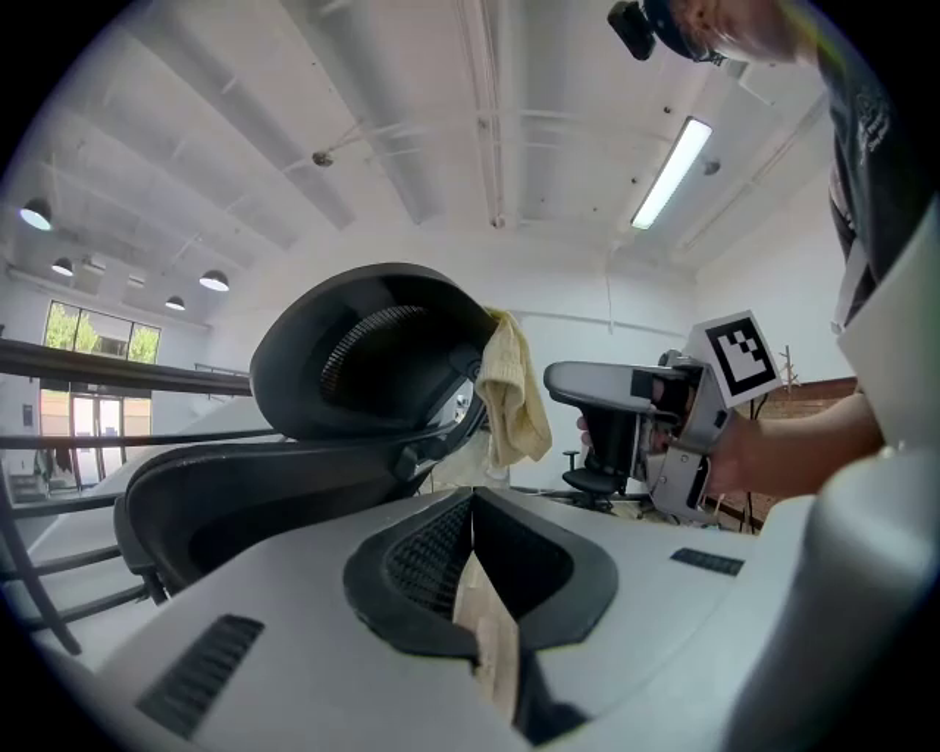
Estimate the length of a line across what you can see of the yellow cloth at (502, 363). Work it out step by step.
True span: about 15.0 cm
Opposite edges: (490, 308), (523, 456)
Span in the image = sqrt((523 - 490)^2 + (456 - 308)^2) = 152 px
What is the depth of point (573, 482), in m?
1.795
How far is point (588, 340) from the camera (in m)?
2.491
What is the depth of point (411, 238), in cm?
296.3
